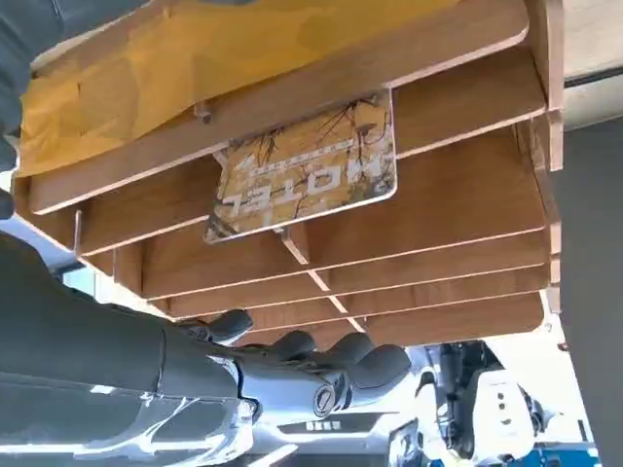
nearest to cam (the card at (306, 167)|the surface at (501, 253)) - The card at (306, 167)
